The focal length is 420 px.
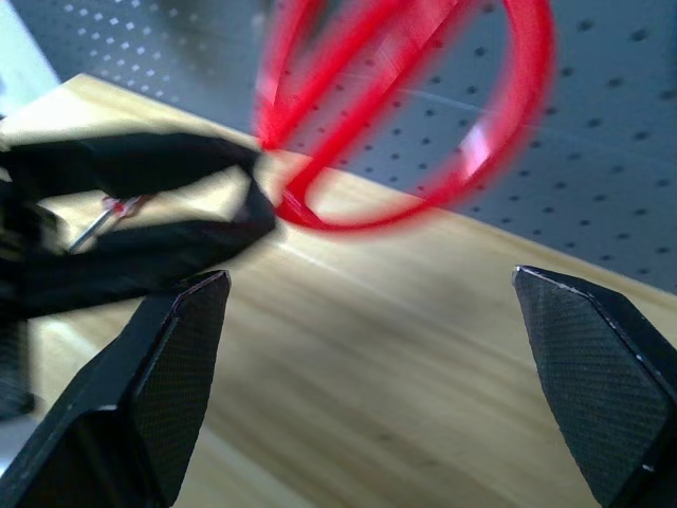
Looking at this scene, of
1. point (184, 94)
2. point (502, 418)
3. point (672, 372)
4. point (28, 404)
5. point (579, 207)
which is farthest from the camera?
point (184, 94)

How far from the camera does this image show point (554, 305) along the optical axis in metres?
0.09

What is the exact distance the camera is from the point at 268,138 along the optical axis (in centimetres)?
12.7

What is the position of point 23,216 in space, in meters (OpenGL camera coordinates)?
(-0.092, 0.011, -0.123)

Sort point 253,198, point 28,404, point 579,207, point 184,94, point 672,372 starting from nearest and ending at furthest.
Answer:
point 672,372
point 28,404
point 253,198
point 579,207
point 184,94

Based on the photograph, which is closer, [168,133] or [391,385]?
[168,133]

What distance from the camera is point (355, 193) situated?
0.36m

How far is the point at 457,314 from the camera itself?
0.28 metres

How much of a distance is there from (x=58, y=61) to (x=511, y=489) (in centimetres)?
67.6

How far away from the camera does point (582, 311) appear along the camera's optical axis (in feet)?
0.25

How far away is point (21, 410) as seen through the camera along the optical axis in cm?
10.0

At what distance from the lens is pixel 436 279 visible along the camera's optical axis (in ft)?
0.98

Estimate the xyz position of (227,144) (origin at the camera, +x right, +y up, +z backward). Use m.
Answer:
(-0.036, 0.037, -0.143)

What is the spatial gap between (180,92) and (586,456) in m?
0.47

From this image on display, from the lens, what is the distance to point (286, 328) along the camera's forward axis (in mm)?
283

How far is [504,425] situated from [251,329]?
16.7 centimetres

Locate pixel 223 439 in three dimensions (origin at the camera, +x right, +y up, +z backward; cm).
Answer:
(-6.3, -10.9, -24.1)

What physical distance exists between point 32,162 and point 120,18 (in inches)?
14.52

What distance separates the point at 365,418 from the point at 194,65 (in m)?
0.36

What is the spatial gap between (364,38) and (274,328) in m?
0.22

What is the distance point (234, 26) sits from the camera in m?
0.34

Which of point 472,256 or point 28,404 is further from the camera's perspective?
point 472,256

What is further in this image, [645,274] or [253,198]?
[645,274]
